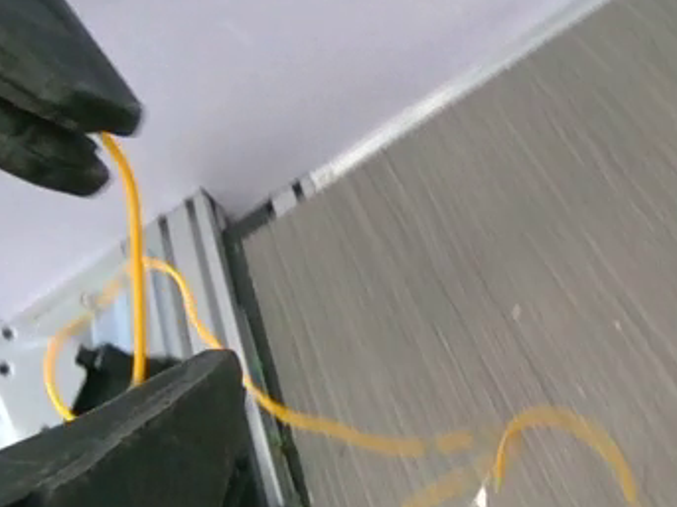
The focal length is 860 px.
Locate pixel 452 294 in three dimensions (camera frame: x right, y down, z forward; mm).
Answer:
(77, 28, 567)

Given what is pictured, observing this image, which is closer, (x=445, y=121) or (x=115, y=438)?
(x=115, y=438)

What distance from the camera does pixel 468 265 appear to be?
57.4cm

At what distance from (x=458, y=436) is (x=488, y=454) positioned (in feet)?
0.081

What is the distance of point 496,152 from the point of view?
2.045 ft

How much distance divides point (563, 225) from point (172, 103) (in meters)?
0.355

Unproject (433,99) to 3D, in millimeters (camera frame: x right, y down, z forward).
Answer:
(82, -130, 724)

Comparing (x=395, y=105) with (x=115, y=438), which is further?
(x=395, y=105)

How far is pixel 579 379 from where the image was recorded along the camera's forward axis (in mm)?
476

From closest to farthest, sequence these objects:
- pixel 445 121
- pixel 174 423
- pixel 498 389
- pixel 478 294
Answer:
pixel 174 423 < pixel 498 389 < pixel 478 294 < pixel 445 121

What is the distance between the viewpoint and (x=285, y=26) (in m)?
0.716

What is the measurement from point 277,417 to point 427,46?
35.8 cm

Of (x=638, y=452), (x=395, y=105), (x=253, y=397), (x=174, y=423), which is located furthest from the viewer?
(x=395, y=105)

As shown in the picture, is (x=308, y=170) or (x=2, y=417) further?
(x=308, y=170)

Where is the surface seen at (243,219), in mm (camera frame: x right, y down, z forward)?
(-78, -29, 761)

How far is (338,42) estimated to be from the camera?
29.04 inches

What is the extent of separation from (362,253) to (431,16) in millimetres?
236

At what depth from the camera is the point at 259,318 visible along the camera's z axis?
68.3 cm

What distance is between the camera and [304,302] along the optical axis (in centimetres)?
64.4

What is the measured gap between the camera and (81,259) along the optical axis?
81.1cm

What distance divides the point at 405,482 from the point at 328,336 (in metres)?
0.139

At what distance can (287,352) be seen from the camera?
2.047 ft

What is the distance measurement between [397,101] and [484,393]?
14.15 inches
